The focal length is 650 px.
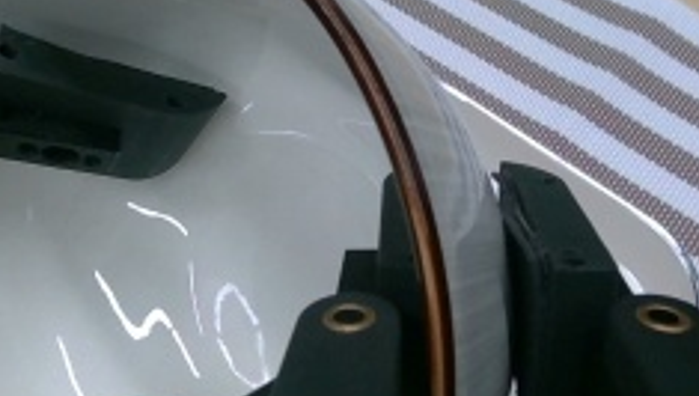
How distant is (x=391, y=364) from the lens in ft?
0.205

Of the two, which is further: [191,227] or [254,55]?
[191,227]

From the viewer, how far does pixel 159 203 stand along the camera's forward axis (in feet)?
0.509

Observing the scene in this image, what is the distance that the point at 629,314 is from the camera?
0.067 metres

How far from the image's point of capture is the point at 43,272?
0.528ft

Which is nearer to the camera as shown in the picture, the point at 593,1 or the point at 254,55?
the point at 254,55

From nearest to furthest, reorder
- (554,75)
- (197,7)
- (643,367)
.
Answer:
(643,367)
(197,7)
(554,75)

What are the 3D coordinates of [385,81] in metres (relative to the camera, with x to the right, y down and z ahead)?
(0.004, -0.013, 0.073)

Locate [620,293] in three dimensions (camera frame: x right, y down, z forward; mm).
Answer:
(31, 11, 72)

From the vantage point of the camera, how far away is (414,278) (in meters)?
0.075

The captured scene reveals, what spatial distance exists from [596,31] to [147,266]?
0.182 m

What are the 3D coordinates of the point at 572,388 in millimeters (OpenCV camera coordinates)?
(26, 22, 73)

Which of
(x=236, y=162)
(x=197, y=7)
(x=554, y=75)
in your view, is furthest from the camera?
(x=554, y=75)

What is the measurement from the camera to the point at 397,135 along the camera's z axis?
71mm

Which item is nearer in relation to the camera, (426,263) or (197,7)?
(426,263)

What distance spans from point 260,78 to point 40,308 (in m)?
0.081

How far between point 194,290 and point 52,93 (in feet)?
0.222

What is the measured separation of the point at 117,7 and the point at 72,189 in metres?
0.059

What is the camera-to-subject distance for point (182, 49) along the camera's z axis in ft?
0.407

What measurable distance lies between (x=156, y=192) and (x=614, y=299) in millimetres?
112

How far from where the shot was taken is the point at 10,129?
9.9cm

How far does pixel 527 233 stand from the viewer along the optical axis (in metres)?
0.081

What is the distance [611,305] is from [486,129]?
13.9 cm
